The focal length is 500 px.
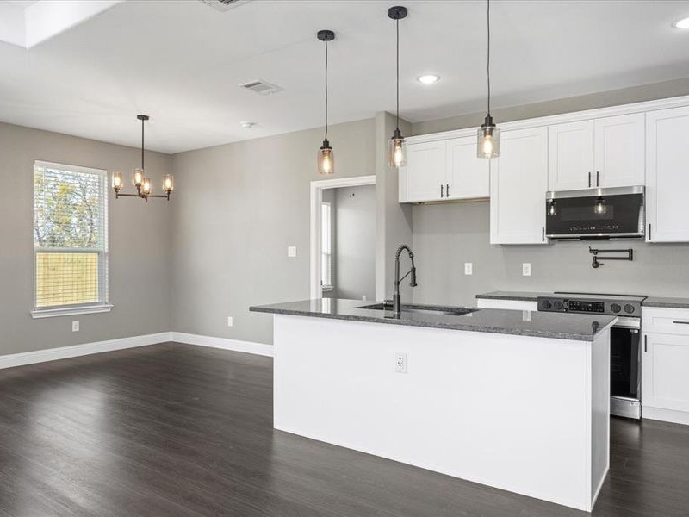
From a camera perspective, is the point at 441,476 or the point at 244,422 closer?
the point at 441,476

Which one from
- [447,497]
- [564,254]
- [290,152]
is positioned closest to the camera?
[447,497]

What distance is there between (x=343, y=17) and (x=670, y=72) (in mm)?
2713

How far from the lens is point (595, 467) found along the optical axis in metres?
2.47

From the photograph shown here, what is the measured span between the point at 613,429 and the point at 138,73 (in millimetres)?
4606

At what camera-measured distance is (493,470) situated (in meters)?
2.62

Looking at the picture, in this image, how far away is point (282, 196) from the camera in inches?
243

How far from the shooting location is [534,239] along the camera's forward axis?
174 inches

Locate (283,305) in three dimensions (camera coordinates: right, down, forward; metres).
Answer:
(-0.43, 0.33, 3.54)

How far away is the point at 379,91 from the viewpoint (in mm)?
4501

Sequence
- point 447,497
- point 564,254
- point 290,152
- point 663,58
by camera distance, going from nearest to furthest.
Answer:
point 447,497
point 663,58
point 564,254
point 290,152

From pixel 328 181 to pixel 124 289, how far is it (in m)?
3.28

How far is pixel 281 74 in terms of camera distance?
4.13 meters

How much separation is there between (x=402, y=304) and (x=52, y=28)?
3067mm

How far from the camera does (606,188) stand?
4.04 meters

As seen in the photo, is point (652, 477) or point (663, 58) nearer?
point (652, 477)

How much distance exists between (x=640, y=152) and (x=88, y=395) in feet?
16.8

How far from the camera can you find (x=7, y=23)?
11.7 ft

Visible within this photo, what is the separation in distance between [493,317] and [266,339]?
3.99 m

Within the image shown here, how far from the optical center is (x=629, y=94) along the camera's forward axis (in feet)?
13.9

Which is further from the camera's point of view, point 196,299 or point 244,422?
point 196,299

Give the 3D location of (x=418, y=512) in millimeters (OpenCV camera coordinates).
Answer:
(356, 1210, 2369)

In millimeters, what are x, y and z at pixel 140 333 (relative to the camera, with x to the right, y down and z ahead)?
(-2833, 1049, 7005)
